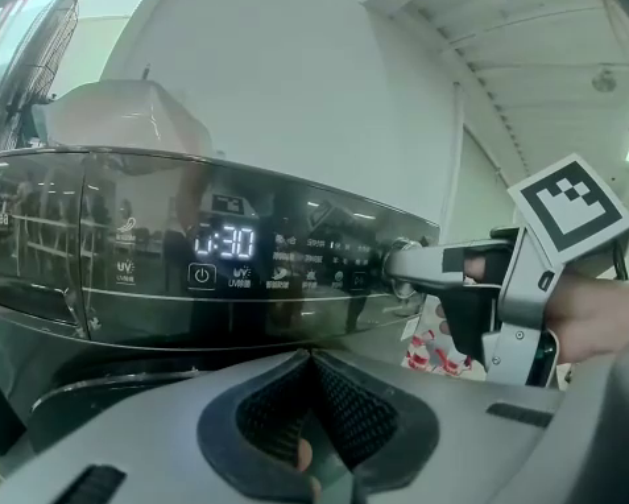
Operator: In terms of distance from the camera, does the lit display at (223,240) exceed point (294,338)?
Robot: no
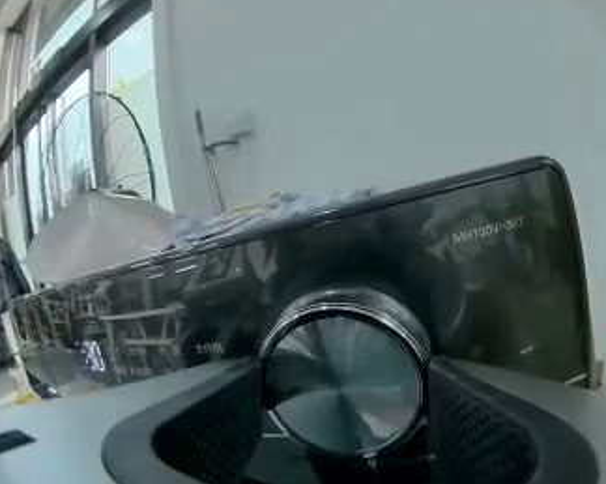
Operator: In terms of distance from the camera, does point (277,369) exceed point (552,81)?
Robot: no
